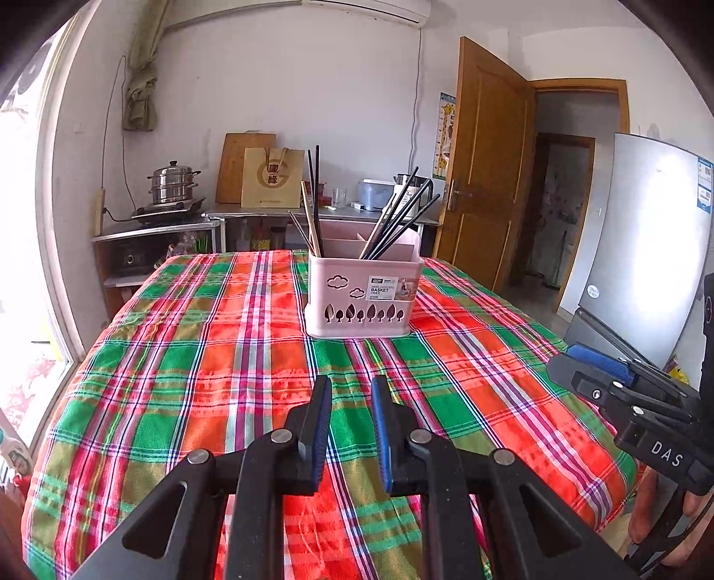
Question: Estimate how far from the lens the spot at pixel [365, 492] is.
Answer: 17.7 centimetres

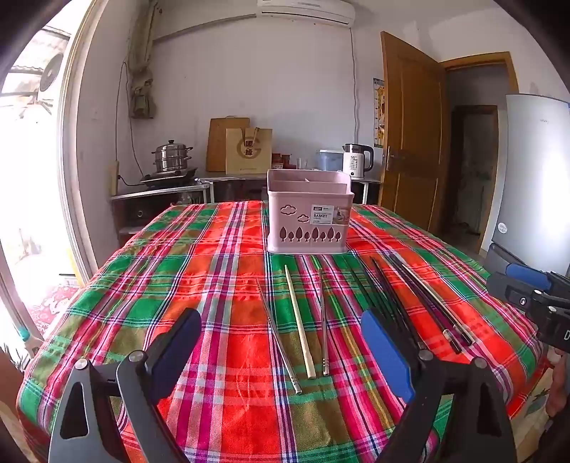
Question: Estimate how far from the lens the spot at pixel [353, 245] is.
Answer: 41.7 centimetres

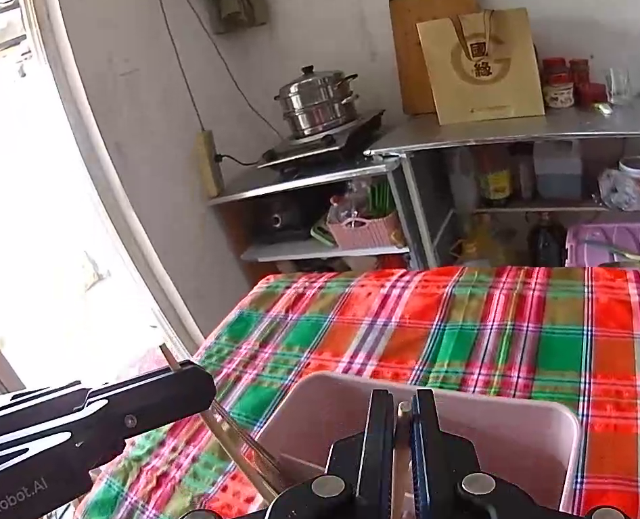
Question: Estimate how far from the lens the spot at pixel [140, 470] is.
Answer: 38.7 centimetres

